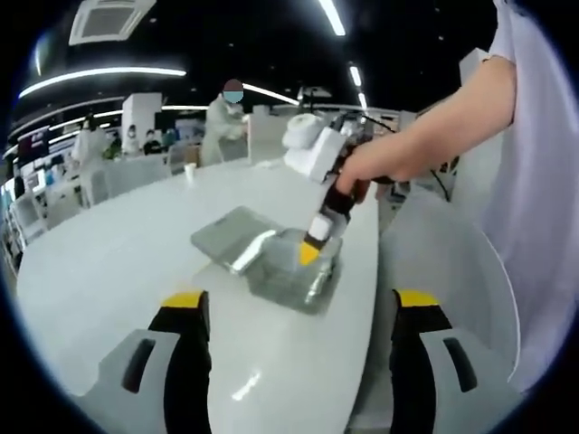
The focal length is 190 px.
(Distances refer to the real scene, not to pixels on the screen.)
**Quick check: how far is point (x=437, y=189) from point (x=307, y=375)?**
270.0 cm

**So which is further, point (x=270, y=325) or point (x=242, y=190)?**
Point (x=242, y=190)

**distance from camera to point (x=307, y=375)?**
16.0 cm

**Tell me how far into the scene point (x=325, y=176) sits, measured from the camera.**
21.4 cm

